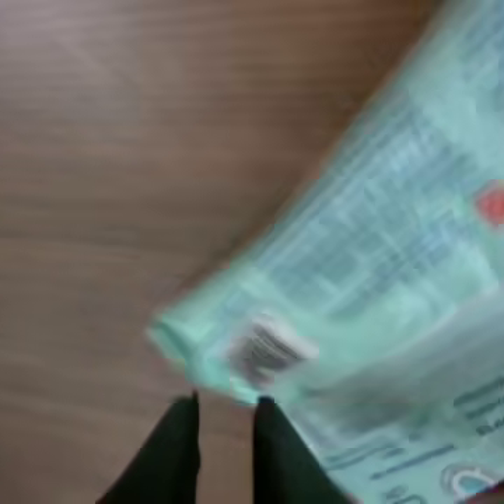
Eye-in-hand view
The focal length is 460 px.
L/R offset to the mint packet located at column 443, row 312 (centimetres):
right: 3.7
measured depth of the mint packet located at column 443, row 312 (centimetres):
7.7
